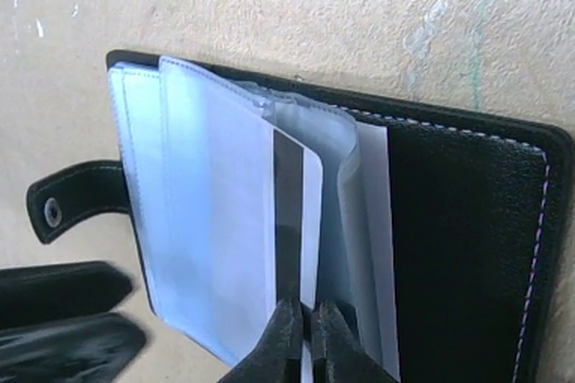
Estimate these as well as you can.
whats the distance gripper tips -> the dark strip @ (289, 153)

40 millimetres

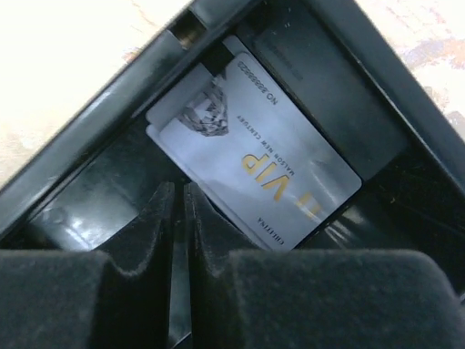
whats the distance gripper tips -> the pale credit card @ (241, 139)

37 millimetres

